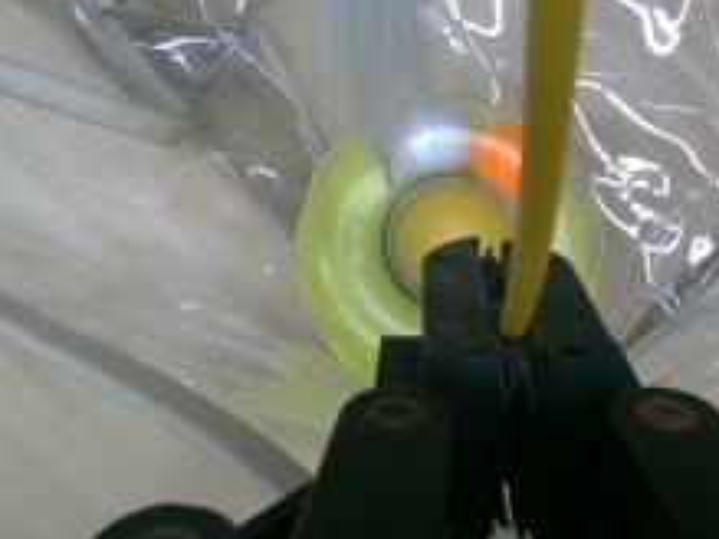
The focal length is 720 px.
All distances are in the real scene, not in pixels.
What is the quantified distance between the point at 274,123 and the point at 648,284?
0.529 feet

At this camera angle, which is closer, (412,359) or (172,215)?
(412,359)

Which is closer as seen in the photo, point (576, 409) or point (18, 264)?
point (576, 409)

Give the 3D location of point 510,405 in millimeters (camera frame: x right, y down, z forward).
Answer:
(18, 16, 85)

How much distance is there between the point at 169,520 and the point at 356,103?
225mm

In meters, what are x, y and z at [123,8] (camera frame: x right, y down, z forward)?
(-0.085, -0.095, 0.267)

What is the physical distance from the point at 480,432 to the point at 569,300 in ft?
0.07

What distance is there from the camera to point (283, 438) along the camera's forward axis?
11.50 inches

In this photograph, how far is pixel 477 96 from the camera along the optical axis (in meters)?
0.27

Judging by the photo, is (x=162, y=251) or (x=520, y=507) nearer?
(x=520, y=507)

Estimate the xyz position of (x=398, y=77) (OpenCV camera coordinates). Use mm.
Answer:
(15, -73, 270)

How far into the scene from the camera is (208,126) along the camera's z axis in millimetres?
273

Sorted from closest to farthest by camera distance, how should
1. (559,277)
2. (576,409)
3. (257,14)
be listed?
1. (576,409)
2. (559,277)
3. (257,14)

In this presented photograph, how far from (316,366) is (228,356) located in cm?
3.5

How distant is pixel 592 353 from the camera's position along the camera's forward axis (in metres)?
0.08

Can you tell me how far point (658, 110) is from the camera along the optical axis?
27.1 centimetres

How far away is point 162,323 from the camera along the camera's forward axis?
286 mm

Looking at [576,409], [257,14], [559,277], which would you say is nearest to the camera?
[576,409]

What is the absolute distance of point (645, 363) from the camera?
0.933 feet

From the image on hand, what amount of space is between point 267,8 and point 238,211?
0.252 ft

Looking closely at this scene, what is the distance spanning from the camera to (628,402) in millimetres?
72

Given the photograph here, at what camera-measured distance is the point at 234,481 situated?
0.967 feet
